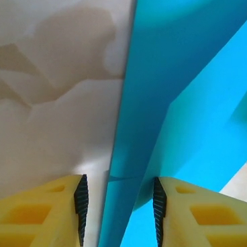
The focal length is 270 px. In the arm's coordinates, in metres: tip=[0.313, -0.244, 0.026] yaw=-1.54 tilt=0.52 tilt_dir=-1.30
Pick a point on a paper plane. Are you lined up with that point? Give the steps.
Paper plane: at (204, 63)
Going straight down, the gripper lands at: (106, 170)
Gap right in the picture ≈ 0.039 m
Gap up in the picture ≈ 0.041 m
Picture right, in the arm's axes = (cos(yaw), sin(yaw)) = (cos(-1.54), sin(-1.54)) = (0.031, -1.000)
Picture up, in the arm's axes = (-sin(yaw), cos(yaw)) = (1.000, 0.031)
Move = gap right · picture right + gap up · picture up = 0.039 · (0.031, -1.000) + 0.041 · (1.000, 0.031) = (0.042, -0.038) m
New position = tip + move = (0.313, -0.244) + (0.042, -0.038) = (0.355, -0.282) m
Length of the move = √(0.042² + (-0.038)²) = 0.057 m
Lined up (within 0.02 m)? 0.057 ≥ 0.02, so no
